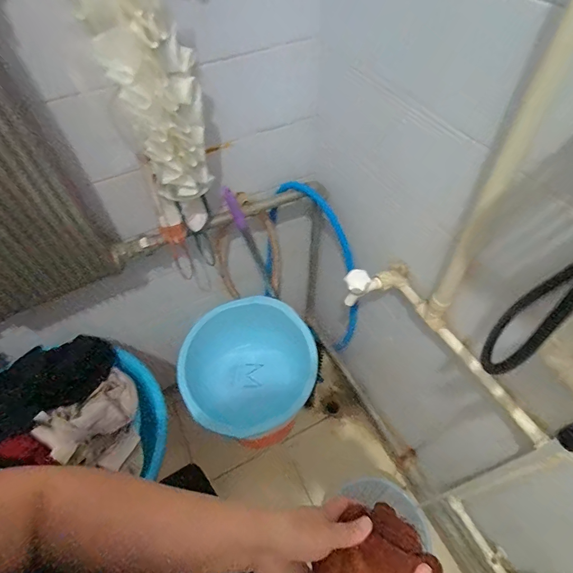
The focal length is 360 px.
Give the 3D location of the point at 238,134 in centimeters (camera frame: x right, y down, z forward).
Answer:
(-9.7, -30.8, 73.9)

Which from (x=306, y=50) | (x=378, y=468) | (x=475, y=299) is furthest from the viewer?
(x=378, y=468)

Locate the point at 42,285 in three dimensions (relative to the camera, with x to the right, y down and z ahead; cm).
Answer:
(-50.9, -0.2, 76.0)

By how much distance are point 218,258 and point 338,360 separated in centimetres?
57.0

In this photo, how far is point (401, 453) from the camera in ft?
3.461

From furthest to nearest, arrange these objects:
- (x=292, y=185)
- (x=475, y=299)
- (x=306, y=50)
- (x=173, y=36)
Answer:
1. (x=292, y=185)
2. (x=306, y=50)
3. (x=475, y=299)
4. (x=173, y=36)

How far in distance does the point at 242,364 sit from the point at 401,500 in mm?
544

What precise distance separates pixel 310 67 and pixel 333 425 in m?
1.080

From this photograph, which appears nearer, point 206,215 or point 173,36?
point 173,36

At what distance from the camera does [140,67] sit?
488mm

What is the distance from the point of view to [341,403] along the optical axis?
52.38 inches

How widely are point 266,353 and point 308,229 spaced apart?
1.251 feet

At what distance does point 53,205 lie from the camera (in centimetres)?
64.4

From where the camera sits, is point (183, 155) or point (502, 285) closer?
point (502, 285)

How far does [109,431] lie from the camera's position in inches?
28.19

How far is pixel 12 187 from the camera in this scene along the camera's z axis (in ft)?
1.866

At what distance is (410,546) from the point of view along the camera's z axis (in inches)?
14.54

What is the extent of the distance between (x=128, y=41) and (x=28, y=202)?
31.3cm

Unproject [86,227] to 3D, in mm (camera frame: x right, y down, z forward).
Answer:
(-399, -118, 728)

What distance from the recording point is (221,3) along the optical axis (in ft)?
1.843

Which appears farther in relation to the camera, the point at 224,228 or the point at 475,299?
the point at 224,228

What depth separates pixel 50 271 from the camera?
2.465ft

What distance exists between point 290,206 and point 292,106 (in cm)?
24.7
